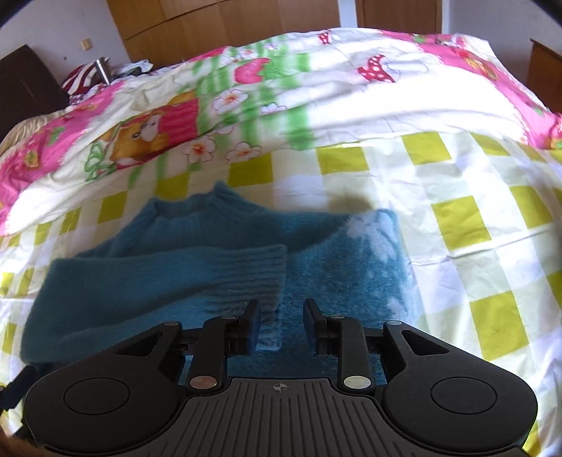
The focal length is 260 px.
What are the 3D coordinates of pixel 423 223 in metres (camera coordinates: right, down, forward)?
(0.139, -0.019, 0.230)

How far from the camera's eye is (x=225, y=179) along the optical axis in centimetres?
30.4

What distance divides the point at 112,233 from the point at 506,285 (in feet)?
1.500

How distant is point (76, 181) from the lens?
1.299ft

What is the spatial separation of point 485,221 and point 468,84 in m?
0.278

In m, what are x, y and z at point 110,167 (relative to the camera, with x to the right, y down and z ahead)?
(-0.318, -0.140, 0.398)

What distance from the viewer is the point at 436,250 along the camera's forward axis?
0.697 ft

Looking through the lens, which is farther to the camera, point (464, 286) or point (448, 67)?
point (448, 67)

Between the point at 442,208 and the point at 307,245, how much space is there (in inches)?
5.85

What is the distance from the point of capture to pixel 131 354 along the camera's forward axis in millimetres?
68

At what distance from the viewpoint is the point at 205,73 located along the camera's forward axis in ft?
1.858

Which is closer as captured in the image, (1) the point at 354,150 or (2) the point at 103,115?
(1) the point at 354,150

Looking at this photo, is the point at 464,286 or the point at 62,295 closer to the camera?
the point at 464,286

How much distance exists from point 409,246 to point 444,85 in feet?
0.979

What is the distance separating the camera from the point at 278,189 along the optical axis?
0.916 ft

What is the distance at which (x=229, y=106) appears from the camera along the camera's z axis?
1.220ft

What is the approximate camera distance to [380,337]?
8.6 centimetres

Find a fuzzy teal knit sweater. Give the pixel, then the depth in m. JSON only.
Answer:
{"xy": [196, 277], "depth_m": 0.204}
